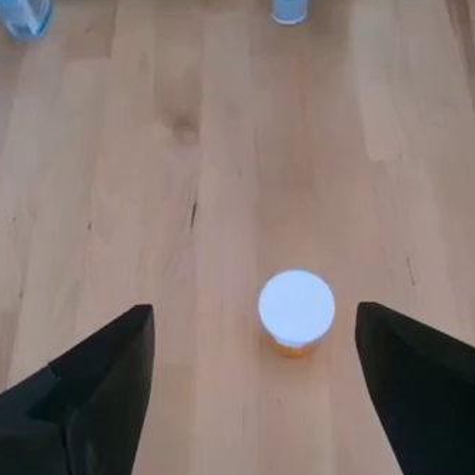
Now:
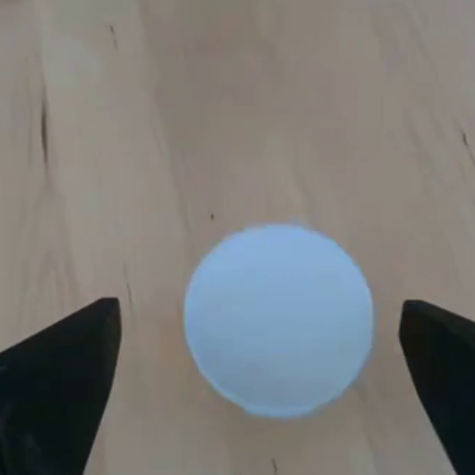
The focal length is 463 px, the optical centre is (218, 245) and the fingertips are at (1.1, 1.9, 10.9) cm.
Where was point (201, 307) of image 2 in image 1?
[265, 311]
